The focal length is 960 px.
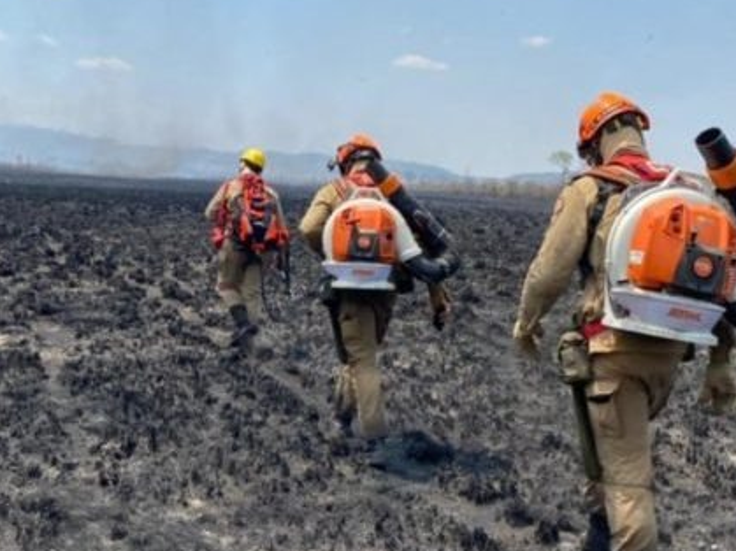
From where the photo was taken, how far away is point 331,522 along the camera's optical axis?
6.16 m

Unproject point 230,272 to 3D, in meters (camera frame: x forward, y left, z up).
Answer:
(10.52, 1.52, 0.03)

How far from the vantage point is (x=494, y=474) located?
7258mm

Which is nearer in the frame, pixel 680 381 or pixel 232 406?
pixel 232 406

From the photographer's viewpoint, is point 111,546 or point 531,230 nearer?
point 111,546

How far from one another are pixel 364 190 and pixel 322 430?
216cm

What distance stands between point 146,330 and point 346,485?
17.8ft

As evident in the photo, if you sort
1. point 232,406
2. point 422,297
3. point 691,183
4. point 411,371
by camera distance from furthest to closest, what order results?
point 422,297 → point 411,371 → point 232,406 → point 691,183

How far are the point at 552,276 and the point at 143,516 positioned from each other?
3.02m

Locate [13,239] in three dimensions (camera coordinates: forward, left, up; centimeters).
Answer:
(2025, 772, 78)

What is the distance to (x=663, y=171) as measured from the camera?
480 cm

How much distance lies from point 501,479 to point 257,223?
4213 mm

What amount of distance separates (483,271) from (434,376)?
8.41 metres

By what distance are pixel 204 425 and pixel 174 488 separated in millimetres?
1441

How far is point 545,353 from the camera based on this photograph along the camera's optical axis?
11753mm

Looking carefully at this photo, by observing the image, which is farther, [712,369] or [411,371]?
[411,371]

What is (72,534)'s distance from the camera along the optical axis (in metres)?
5.66

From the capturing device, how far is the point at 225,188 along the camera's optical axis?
10467mm

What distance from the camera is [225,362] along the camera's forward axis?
10.2 m

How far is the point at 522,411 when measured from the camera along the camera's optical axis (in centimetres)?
911

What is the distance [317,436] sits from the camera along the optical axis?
7.87 meters

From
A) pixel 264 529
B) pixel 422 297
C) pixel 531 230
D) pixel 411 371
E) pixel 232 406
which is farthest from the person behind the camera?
pixel 531 230

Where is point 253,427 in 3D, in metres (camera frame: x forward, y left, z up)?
(8.01, 0.96, -1.27)
